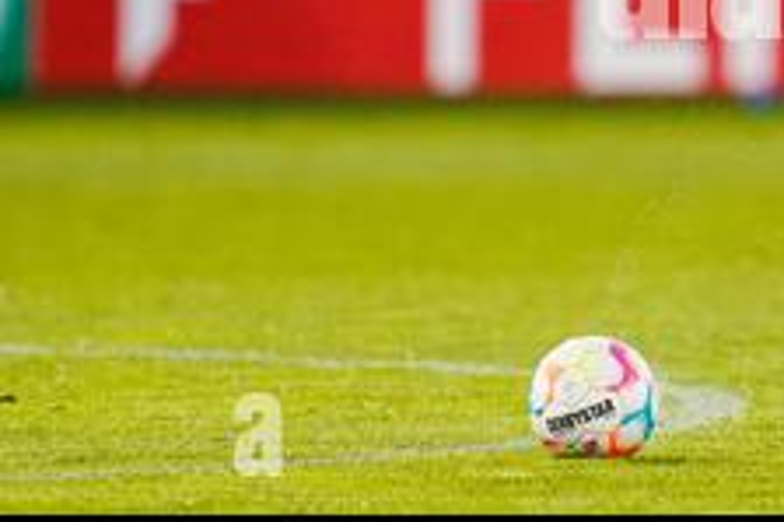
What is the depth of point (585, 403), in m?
10.219
